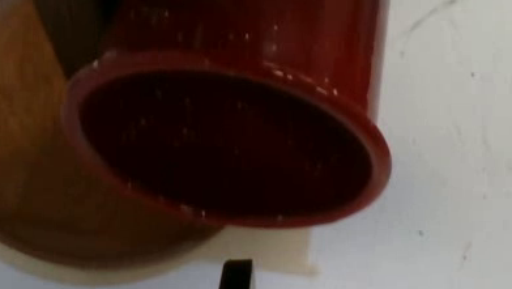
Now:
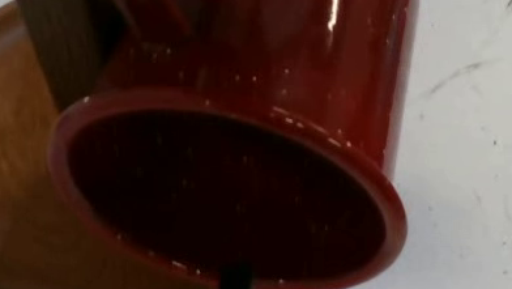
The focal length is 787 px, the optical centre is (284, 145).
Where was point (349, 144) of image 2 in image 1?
[335, 91]
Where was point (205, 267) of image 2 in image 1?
[210, 209]
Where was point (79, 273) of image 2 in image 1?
[92, 220]
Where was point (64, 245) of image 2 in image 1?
[76, 194]
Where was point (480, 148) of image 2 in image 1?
[458, 82]
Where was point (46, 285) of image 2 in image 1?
[62, 232]
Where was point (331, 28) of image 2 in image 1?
out of view
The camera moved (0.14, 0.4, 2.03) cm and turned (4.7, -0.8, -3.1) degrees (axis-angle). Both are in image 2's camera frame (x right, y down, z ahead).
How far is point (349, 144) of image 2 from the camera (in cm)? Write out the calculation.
Match in image 1: (335, 91)
Lens distortion: small
Corrected for the turn = (335, 91) rotated by (-4.7, 0.8, 3.1) degrees = (347, 159)
Parallax in y = 159 - 144 = 15 px
Pixels from centre = 159 - 145 = 14 px
Depth = (focal length · move down - pixels from centre · move ahead) / parallax = (787 · 0.4 - 14 · 2.03) / 15 = (314.8 - 28.42) / 15 = 286.38 / 15 = 19.1 cm
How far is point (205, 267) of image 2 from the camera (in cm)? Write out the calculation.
Match in image 1: (210, 209)
Lens distortion: small
Corrected for the turn = (210, 209) rotated by (-4.7, 0.8, 3.1) degrees = (215, 271)
Parallax in x = 215 - 205 = 10 px
Pixels from centre = 215 - 284 = -69 px
Depth = (focal length · move right - pixels from centre · move ahead) / parallax = (787 · 0.14 - (-69) · 2.03) / 10 = (110.18 - (-140.07)) / 10 = 250.25 / 10 = 25.0 cm
